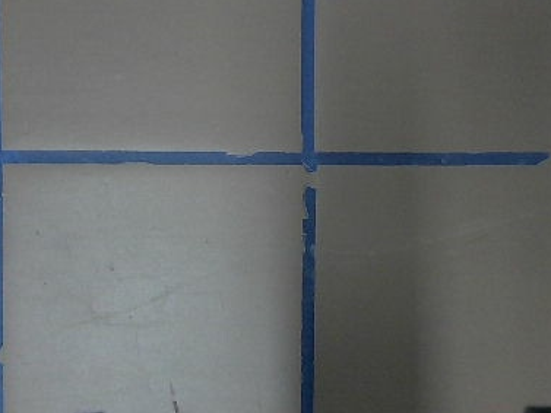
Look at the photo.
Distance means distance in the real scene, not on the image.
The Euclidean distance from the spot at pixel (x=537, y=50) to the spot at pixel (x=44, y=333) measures 439 mm.
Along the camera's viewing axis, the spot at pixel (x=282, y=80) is 517 mm out.
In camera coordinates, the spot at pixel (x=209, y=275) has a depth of 528 mm.
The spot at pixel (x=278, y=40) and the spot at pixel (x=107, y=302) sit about 242 mm from each other.
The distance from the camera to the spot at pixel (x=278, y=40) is 514 mm.
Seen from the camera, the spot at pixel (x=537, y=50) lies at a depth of 523 mm.
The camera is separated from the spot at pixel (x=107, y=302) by 526 mm.
